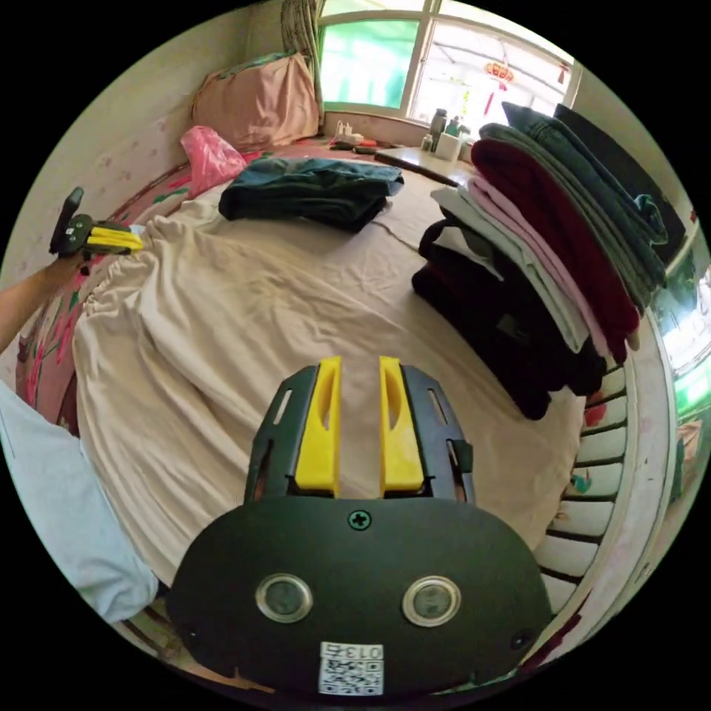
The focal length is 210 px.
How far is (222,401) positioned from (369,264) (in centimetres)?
36.4

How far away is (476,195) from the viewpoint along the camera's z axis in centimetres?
21.5

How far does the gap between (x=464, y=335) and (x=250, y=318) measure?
1.248 ft

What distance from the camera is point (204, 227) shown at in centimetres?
40.3

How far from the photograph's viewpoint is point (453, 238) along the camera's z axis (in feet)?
0.829

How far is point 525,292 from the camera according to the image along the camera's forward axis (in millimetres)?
231

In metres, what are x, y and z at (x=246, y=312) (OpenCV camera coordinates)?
(-0.190, -0.083, 0.322)

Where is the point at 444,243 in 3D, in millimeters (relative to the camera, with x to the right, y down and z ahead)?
(132, -177, 266)

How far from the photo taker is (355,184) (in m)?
0.340

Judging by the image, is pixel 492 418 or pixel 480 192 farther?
pixel 492 418

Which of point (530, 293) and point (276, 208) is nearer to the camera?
point (530, 293)

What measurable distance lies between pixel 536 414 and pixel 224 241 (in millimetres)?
753

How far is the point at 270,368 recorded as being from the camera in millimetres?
290

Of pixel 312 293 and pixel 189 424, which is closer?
pixel 189 424

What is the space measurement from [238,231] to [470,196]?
0.506 metres

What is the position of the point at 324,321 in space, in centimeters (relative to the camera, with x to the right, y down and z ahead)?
(-5.4, -6.6, 33.8)

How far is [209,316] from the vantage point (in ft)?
0.982

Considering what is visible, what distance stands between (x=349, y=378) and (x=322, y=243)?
0.308 m

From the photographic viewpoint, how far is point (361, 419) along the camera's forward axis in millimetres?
286

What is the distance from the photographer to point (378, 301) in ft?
1.195

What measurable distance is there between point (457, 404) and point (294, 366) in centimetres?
26.5
